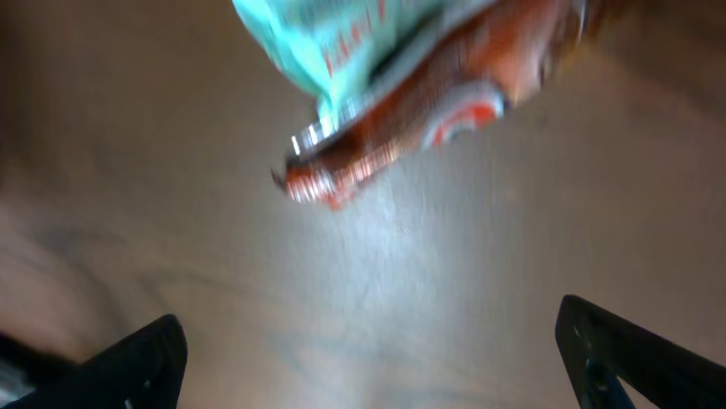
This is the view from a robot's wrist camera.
Laterally, the teal packet lies away from the gripper tips by 1.3cm to the left.
To be level with the teal packet, the gripper must still advance 7.4cm.
